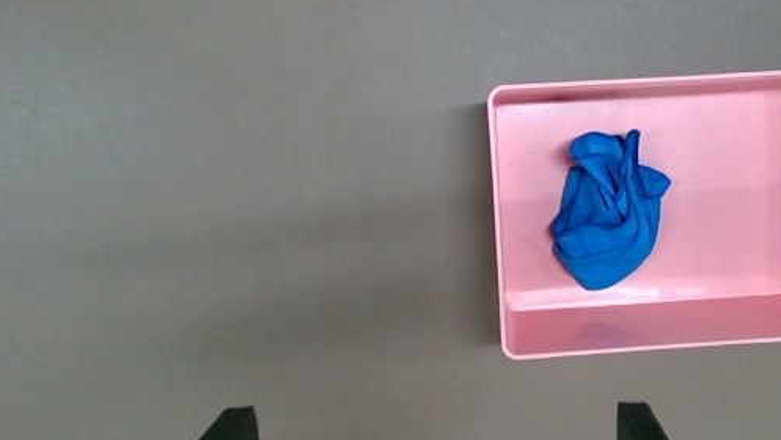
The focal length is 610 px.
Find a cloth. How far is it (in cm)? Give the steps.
Pixel: (607, 212)
Edge pixels: (590, 290), (627, 134)
Size in the image = √((627 - 590)² + (290 - 134)²) = 160 px
Actual size ≈ 16.0 cm
Distance from the camera = focal length · actual size / size in the image = 610 · 16.0 / 160 = 61.0 cm
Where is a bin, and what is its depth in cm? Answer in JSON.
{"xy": [681, 329], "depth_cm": 57.7}
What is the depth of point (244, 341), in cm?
63.8
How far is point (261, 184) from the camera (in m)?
0.615
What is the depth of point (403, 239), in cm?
62.5
